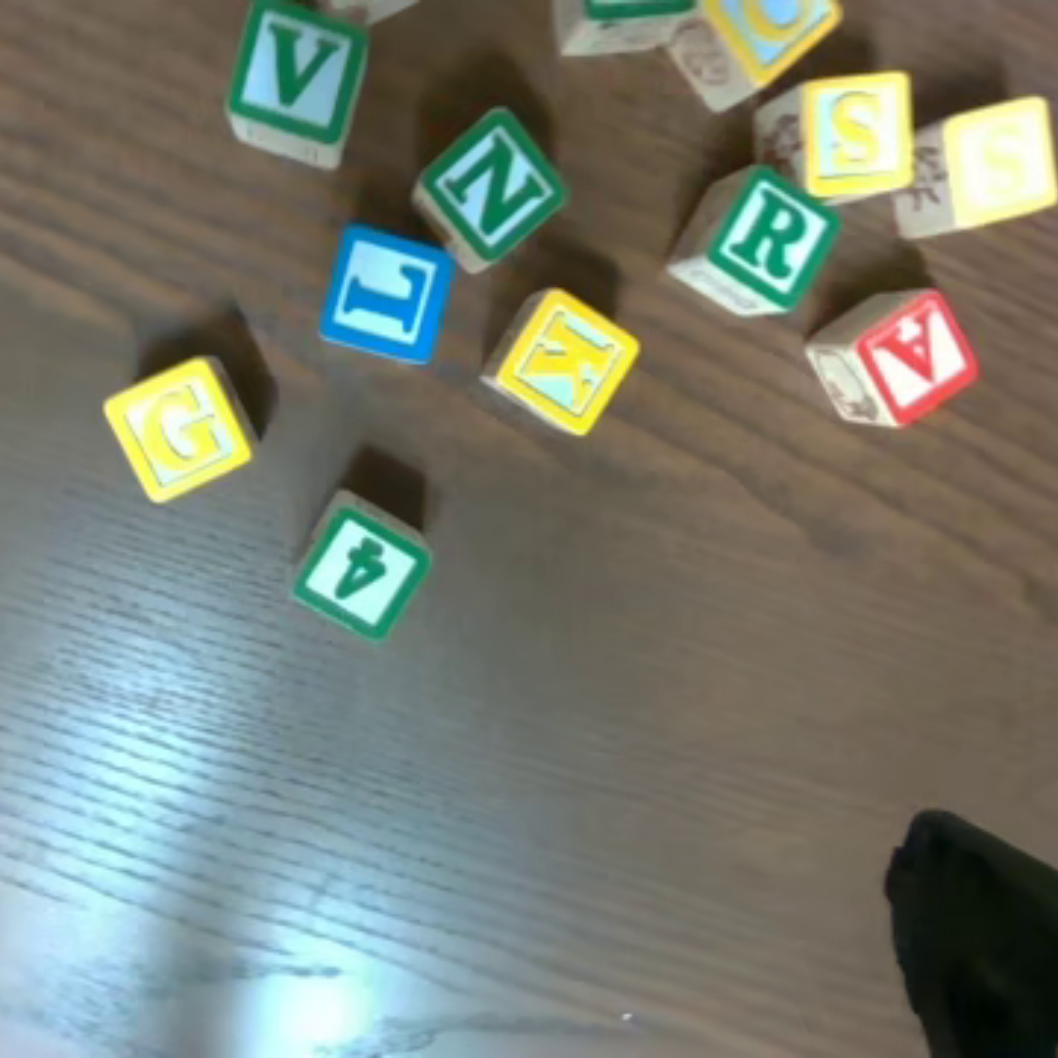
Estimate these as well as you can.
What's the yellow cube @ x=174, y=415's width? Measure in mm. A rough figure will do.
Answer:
32 mm
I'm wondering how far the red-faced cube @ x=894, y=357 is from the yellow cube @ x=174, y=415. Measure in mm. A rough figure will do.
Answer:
200 mm
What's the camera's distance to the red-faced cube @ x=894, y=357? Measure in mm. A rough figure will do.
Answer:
268 mm
